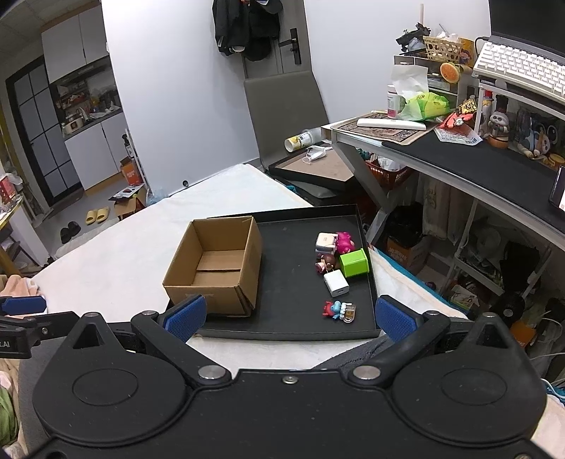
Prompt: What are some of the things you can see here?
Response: I can see an open box, a dark tray with small toys and blocks, a white keyboard, a desk, a chair and some dark clothes hanging up.

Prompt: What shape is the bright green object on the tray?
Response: It is shaped like a cube.

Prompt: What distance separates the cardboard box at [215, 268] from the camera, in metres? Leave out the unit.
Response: 0.562

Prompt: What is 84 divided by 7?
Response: It's 12.

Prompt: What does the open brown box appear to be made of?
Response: It appears to be made of cardboard.

